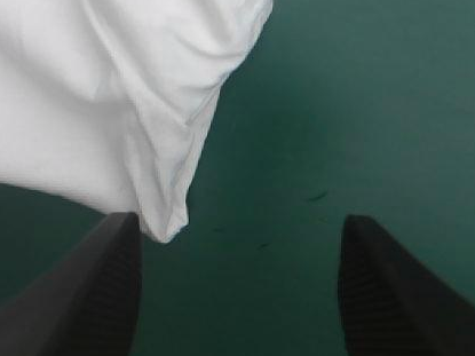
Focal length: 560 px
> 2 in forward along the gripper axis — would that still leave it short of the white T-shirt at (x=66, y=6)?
yes
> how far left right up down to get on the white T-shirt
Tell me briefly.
Move 2.6 in to the left and 1.3 in up.
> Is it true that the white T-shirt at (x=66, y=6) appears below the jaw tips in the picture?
No.
